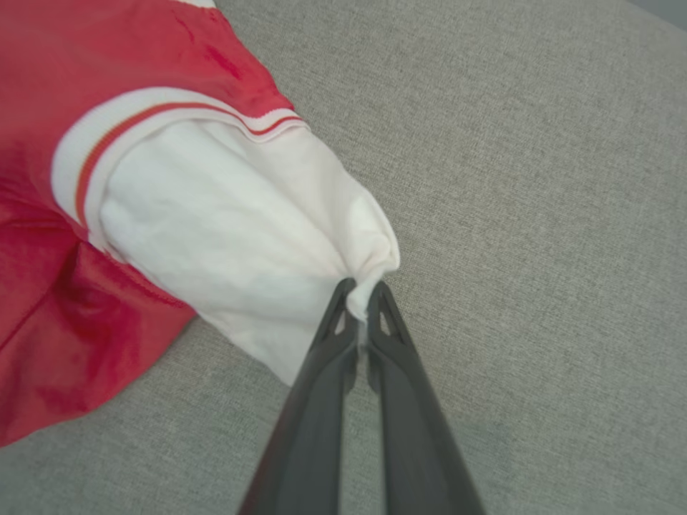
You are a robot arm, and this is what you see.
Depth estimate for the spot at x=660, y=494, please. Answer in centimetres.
15.7 centimeters

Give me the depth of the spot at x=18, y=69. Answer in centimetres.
13.5 centimeters

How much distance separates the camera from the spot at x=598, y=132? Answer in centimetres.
17.6 centimeters

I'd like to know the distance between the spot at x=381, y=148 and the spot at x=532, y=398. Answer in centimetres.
13.5 centimeters

